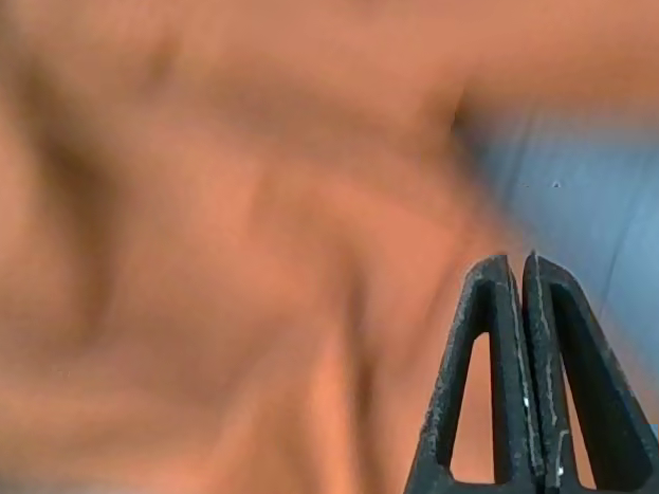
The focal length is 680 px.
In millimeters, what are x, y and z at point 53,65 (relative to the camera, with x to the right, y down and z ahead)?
(-96, -64, 267)

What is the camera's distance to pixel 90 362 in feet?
0.845

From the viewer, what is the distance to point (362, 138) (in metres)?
0.231

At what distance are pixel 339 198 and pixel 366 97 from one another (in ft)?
0.113

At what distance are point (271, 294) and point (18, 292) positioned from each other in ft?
0.307

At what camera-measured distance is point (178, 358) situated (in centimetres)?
24.9

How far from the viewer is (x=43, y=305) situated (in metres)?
0.262

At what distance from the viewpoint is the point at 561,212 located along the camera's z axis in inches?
8.82

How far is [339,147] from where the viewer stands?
0.764 feet

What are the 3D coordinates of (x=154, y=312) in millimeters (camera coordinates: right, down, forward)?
(-60, 24, 253)

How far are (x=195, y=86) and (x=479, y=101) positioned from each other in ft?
0.323

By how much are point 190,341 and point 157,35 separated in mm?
107

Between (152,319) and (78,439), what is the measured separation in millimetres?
51

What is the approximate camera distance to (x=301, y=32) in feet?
0.783

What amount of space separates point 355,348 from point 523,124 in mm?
95

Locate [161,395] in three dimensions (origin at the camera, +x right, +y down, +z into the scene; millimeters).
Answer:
(-58, 52, 249)

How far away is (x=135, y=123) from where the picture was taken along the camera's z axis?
10.11 inches

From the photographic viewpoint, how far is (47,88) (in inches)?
10.53
